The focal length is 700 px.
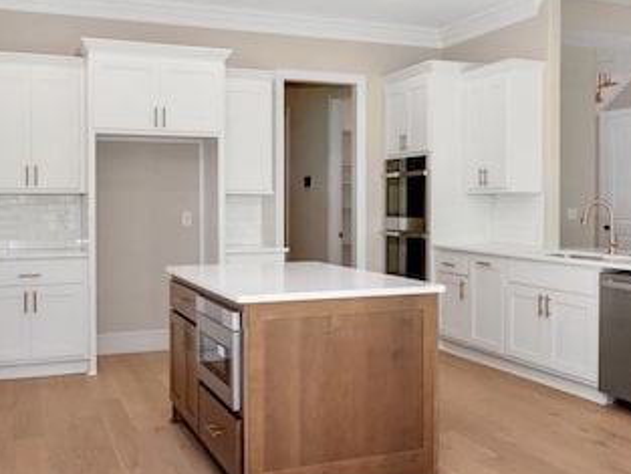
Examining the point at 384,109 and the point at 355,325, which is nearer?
the point at 355,325

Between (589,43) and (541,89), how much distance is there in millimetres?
1386

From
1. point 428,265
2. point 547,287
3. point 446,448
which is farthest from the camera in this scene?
point 428,265

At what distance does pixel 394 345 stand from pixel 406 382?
6.7 inches

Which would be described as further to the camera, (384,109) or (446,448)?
(384,109)

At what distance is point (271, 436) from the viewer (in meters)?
2.82

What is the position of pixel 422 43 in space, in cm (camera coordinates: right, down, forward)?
(99, -182, 662)

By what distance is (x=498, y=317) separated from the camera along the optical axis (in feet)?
17.1

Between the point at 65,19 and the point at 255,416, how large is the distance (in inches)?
154

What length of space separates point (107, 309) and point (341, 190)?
272 cm

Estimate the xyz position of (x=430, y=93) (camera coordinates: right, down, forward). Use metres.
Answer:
(0.94, -1.18, 5.83)

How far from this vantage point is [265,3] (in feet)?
18.6

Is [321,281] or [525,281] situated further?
[525,281]

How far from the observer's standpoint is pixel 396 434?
10.0 feet

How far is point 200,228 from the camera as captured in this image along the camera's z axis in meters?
5.86

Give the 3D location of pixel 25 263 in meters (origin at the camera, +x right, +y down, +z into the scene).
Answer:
(-2.02, 0.18, 4.77)

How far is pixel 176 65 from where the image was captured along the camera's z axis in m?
5.10

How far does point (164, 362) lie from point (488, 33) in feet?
12.6

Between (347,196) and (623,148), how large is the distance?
3.53m

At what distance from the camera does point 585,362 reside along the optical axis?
448 centimetres

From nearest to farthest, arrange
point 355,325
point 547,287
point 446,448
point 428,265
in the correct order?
point 355,325
point 446,448
point 547,287
point 428,265

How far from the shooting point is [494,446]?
3.68 meters

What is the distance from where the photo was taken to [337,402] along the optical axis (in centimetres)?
292
